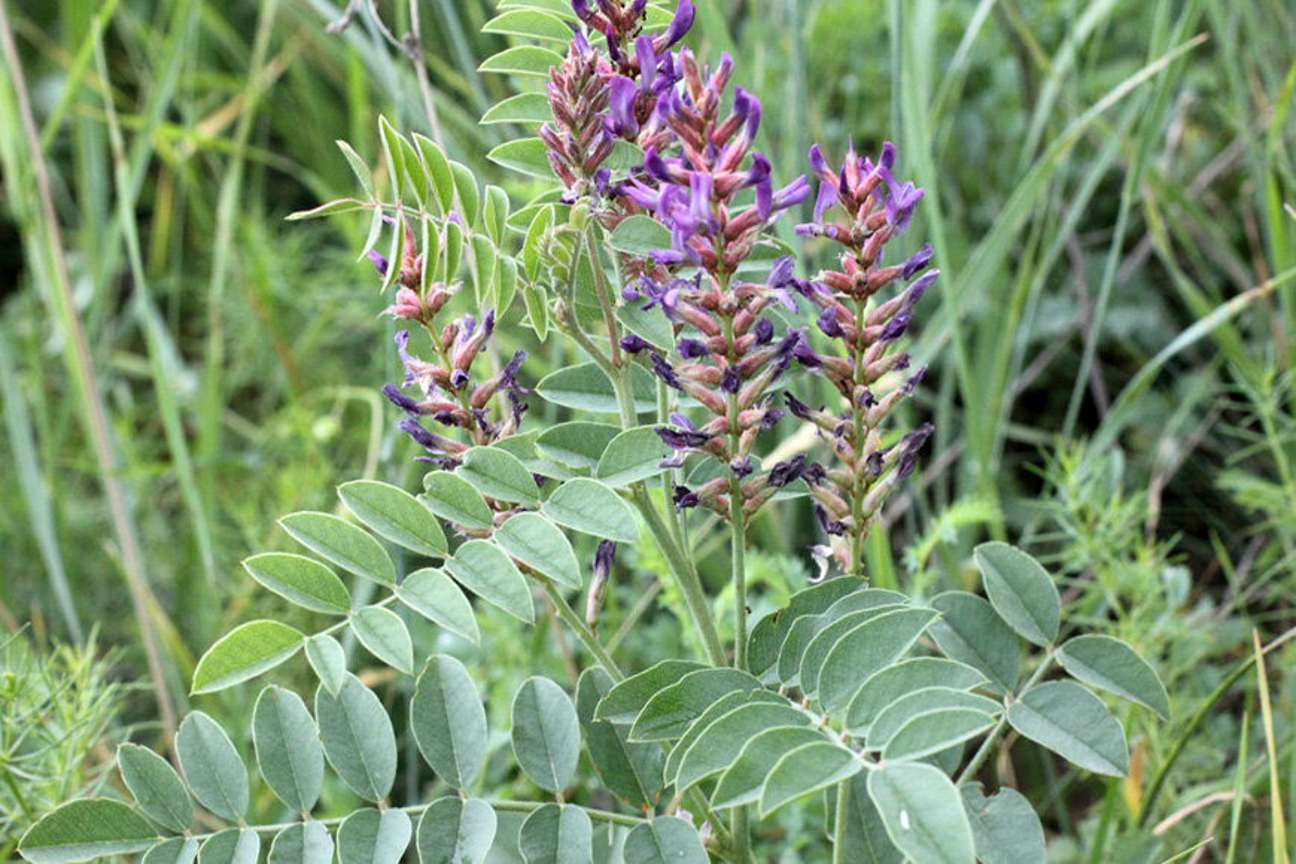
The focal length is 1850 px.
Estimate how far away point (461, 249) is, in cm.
43.3
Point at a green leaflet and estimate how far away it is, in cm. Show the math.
Location: (288, 748)
Opposite edges: (271, 687), (304, 812)
Apparent size = √((304 - 271)² + (812 - 687)²) = 129 px
Physical size ≈ 3.1 cm
Depth = focal length · physical size / apparent size = 1850 · 3.1 / 129 = 44.5 cm
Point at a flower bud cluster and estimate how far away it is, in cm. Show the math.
Location: (861, 343)
Opposite edges: (855, 569), (867, 158)
Apparent size = √((867 - 855)² + (569 - 158)²) = 411 px
Physical size ≈ 9.6 cm
Depth = focal length · physical size / apparent size = 1850 · 9.6 / 411 = 43.2 cm
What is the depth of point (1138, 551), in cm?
61.8
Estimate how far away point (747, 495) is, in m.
0.430
